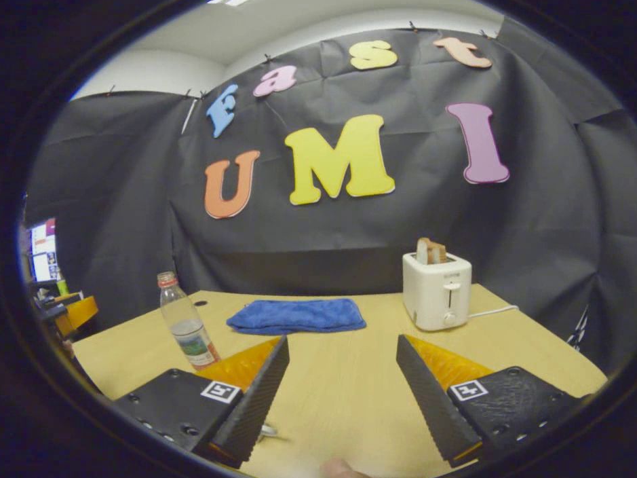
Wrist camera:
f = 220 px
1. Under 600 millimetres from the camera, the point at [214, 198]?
no
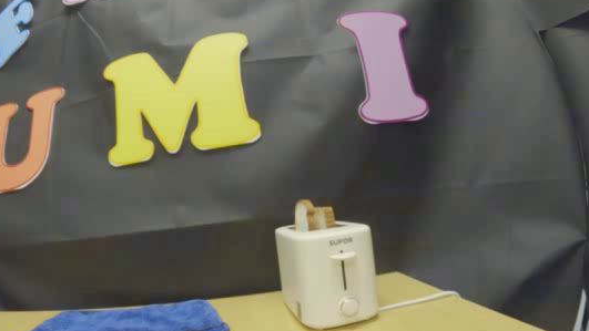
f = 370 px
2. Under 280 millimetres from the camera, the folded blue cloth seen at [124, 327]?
no
